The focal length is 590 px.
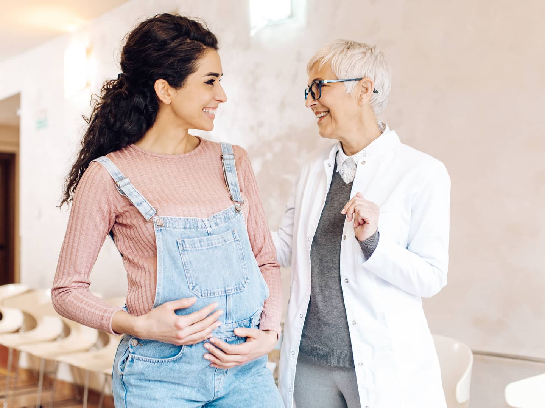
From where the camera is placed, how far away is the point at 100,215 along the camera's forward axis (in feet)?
4.31

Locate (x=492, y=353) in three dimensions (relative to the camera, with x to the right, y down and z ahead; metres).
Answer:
(0.90, 0.61, 2.45)

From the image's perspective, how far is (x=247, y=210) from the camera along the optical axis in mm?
1465

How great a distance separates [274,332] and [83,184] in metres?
0.57

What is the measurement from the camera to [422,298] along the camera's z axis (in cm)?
269

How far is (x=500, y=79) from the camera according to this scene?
2448 millimetres

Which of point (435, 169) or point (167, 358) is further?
point (435, 169)

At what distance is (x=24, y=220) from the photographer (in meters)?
5.56

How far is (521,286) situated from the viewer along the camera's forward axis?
7.80 ft

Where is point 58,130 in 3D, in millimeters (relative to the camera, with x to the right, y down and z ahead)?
(-1900, -656, 5112)

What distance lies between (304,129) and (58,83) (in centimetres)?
294

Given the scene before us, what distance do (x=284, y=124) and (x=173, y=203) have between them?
2.05 meters

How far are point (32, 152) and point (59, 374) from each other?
2.07 metres

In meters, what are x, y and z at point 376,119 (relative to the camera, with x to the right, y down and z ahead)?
(0.31, -0.25, 1.79)

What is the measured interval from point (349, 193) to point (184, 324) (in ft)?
2.32

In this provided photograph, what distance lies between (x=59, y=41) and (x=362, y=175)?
436cm

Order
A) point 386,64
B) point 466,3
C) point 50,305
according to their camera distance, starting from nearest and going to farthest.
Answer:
point 386,64
point 466,3
point 50,305

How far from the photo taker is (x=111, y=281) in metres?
4.46

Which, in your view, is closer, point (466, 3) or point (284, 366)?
point (284, 366)

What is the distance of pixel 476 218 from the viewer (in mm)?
2509

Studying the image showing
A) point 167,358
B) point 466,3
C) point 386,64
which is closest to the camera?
point 167,358

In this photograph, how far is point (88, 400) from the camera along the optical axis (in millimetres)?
4552
